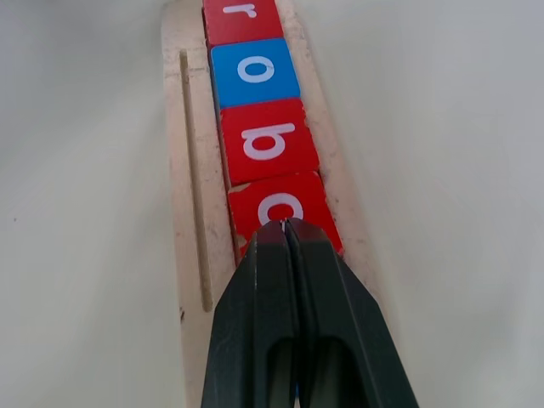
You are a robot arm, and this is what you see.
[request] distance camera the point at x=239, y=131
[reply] 11.7 centimetres or so.
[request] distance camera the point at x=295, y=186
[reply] 10.9 centimetres or so.
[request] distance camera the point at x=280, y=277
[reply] 6.6 centimetres or so.
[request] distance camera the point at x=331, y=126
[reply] 13.2 centimetres or so.
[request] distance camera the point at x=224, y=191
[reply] 12.6 centimetres or so.
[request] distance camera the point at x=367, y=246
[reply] 11.5 centimetres or so.
